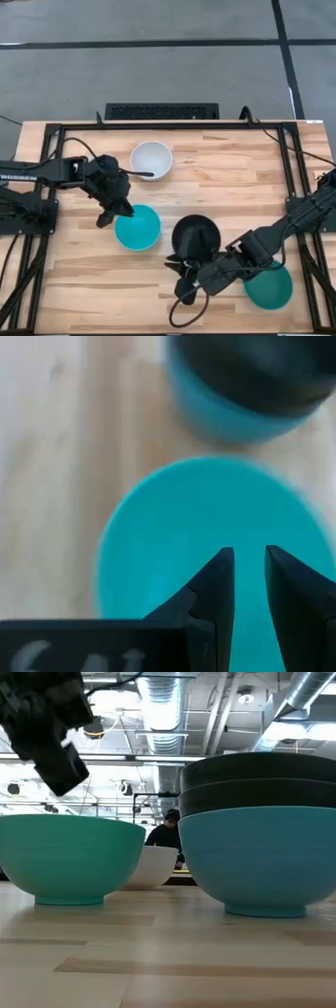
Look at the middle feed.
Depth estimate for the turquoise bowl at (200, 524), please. Approx. 9.1 inches.
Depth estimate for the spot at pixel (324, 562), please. Approx. 7.6 inches.
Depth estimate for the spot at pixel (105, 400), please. Approx. 11.6 inches.
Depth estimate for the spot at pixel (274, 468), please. Approx. 11.8 inches.
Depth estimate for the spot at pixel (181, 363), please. Approx. 8.7 inches.
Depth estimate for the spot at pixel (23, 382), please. Approx. 11.3 inches.
